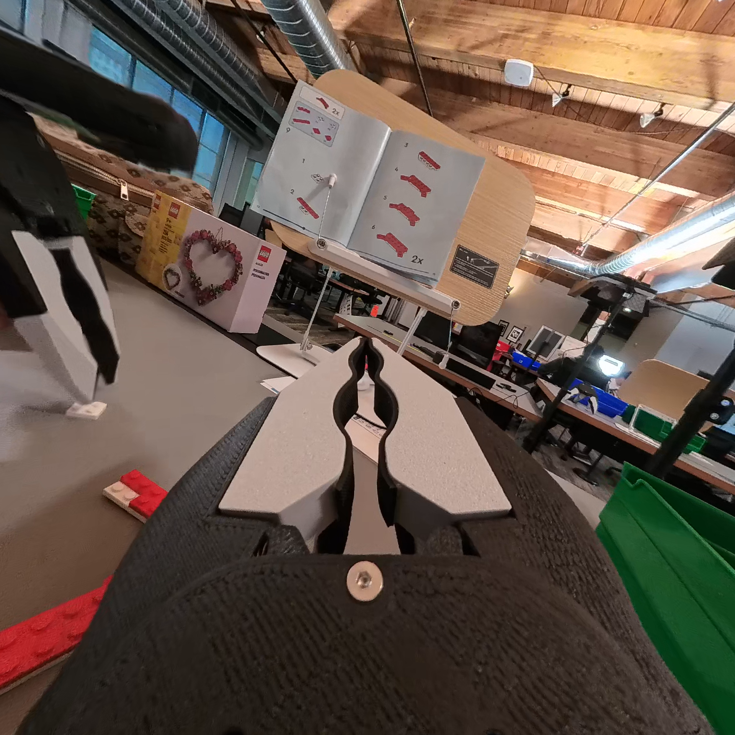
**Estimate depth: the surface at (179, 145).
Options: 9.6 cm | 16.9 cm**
16.9 cm

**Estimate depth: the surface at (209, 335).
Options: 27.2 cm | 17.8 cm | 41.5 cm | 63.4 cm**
41.5 cm

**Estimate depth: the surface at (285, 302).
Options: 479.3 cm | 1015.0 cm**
479.3 cm

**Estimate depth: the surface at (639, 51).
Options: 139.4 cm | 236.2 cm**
236.2 cm

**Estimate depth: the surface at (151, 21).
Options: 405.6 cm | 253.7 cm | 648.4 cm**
405.6 cm

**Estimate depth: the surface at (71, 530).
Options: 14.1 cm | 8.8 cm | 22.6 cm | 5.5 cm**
14.1 cm

